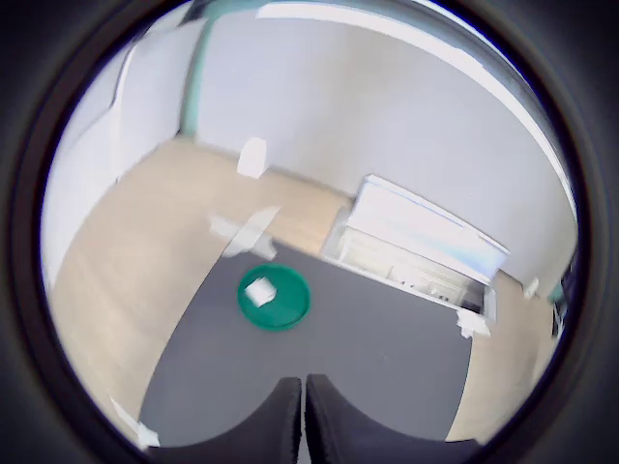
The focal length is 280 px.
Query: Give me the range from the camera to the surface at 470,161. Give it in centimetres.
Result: 30.9 centimetres
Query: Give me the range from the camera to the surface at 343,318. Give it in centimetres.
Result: 31.5 centimetres
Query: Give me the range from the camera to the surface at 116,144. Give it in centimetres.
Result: 33.8 centimetres
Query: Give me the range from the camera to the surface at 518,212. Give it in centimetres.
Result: 31.1 centimetres
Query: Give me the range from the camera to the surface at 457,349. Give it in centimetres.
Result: 30.0 centimetres
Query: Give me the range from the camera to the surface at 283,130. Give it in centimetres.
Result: 39.6 centimetres
